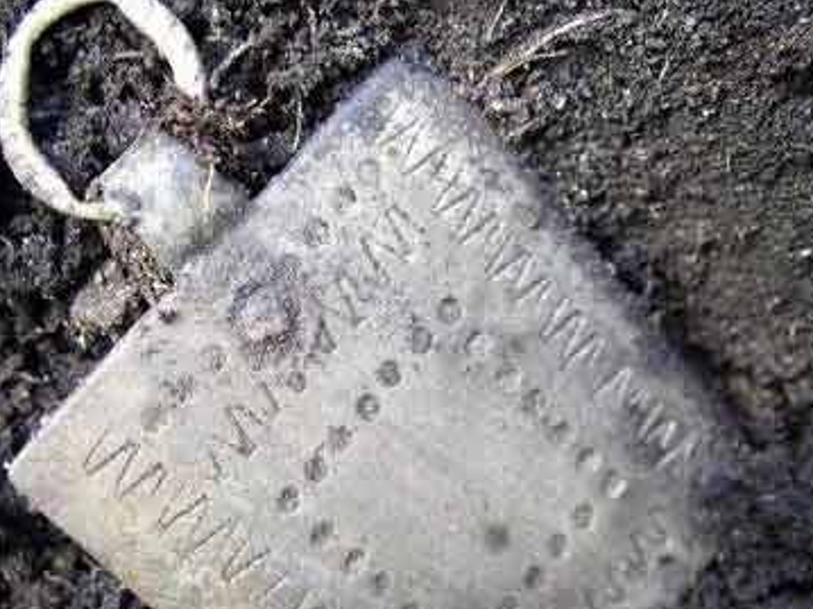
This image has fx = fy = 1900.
* **physical length of the root seen at column 549, row 41 (cm):** 1.1
* **the metal ring seen at column 21, row 69 observed depth (cm):** 13.6
